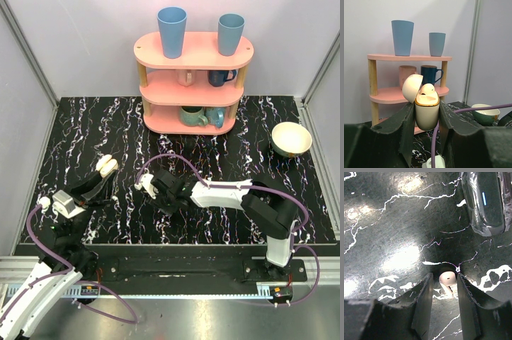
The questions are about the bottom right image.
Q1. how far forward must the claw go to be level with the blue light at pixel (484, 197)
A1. 0.026 m

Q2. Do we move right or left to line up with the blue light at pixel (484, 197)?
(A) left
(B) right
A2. B

